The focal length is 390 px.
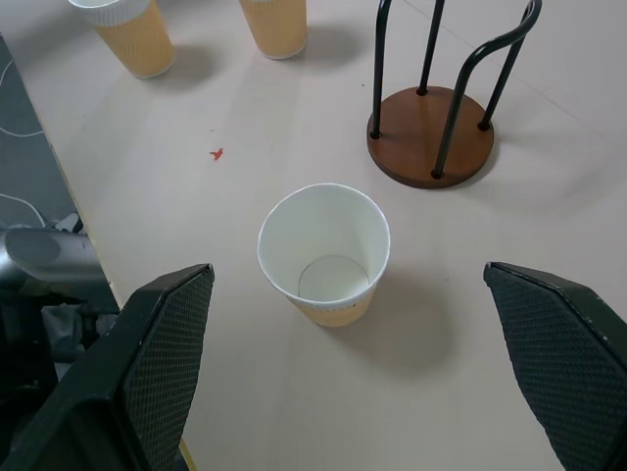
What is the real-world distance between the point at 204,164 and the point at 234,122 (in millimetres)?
52

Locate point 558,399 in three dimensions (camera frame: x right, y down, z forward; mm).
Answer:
(47, 31, 73)

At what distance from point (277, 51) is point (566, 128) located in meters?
0.269

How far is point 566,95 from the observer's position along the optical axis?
32.8 cm

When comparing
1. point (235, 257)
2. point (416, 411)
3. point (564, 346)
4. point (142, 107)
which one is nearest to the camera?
point (564, 346)

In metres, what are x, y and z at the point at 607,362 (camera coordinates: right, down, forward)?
(0.048, 0.020, 0.062)

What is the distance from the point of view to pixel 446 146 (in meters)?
0.268

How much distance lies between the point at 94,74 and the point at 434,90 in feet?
1.168

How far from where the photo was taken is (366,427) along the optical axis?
24.0 cm

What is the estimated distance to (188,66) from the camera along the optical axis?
0.404 m

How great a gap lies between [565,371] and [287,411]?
0.687 feet

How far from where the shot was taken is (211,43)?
414mm

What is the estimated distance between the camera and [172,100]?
0.385m

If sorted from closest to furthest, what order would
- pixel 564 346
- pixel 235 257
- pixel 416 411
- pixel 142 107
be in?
pixel 564 346, pixel 416 411, pixel 235 257, pixel 142 107

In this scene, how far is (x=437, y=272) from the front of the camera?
276 millimetres

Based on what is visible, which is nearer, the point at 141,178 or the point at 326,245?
the point at 326,245

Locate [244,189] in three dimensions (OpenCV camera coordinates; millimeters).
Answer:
(-55, -40, 328)

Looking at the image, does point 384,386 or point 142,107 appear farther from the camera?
point 142,107

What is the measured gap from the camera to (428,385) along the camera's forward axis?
0.245 metres

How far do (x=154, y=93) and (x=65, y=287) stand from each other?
0.282m

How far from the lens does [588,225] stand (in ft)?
0.903

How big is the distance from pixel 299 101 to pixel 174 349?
32.7 centimetres
